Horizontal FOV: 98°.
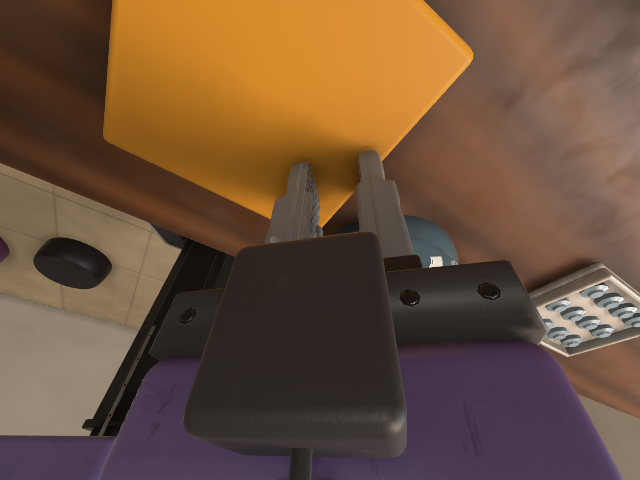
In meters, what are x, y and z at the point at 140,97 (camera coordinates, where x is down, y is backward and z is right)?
(-0.066, -0.127, -0.083)

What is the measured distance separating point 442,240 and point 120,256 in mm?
1748

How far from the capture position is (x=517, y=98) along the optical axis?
149 millimetres

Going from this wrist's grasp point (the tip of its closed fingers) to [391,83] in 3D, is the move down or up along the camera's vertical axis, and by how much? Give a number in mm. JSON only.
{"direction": "up", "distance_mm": 33}

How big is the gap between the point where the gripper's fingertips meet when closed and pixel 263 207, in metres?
0.050

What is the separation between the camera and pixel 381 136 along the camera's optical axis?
0.136 m

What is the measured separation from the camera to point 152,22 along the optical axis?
10.7cm

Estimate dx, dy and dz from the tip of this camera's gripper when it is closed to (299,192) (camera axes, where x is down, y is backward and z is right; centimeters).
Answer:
(1.2, 2.6, -1.9)

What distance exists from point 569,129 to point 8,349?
2.664 metres

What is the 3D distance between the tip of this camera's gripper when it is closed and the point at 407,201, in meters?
0.071

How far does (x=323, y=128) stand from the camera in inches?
5.29

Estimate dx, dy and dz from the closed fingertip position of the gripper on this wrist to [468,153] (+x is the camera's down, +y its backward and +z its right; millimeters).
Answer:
(-20, -18, 83)

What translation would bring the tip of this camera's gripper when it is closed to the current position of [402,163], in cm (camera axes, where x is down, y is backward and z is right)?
(-1.5, -2.5, 4.3)

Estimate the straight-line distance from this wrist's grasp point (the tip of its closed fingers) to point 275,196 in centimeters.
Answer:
3.9

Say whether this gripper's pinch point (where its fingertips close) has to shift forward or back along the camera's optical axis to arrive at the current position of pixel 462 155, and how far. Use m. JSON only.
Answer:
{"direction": "forward", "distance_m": 0.019}

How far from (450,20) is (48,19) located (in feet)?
0.623

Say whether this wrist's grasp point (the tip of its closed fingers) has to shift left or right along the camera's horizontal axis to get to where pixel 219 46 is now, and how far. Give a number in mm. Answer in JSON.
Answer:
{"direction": "left", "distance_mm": 51}

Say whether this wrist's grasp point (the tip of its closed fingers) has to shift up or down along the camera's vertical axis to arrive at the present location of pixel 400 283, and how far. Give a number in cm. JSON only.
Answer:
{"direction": "down", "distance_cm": 4.5}

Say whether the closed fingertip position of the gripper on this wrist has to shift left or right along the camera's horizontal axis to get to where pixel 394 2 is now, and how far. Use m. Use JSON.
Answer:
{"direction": "right", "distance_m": 0.017}

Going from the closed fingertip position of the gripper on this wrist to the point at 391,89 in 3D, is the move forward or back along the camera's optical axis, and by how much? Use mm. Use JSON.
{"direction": "back", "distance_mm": 34}
